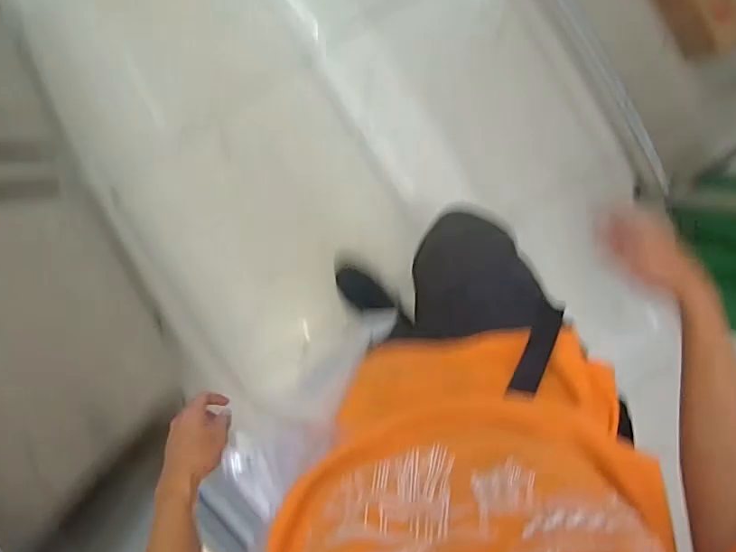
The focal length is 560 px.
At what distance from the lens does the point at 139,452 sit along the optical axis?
36.83 inches

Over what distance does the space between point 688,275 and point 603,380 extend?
132 millimetres

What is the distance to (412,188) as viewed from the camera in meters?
1.27

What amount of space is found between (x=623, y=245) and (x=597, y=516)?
361mm

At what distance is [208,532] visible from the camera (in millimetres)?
1157

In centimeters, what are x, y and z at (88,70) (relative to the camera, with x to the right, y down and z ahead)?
(-77.1, -57.1, 131.5)

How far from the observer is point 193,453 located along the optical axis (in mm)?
555

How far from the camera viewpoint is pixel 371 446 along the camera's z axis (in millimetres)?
380

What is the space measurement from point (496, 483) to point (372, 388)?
0.19m

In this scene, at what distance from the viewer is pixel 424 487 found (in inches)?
12.45

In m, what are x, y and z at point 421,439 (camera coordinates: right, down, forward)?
(0.036, 0.112, 0.369)

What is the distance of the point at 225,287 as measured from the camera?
1.34 m

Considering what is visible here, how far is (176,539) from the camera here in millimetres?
464

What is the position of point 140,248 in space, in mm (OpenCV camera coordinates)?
(-584, -73, 1338)

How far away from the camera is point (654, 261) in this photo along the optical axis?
0.50 meters
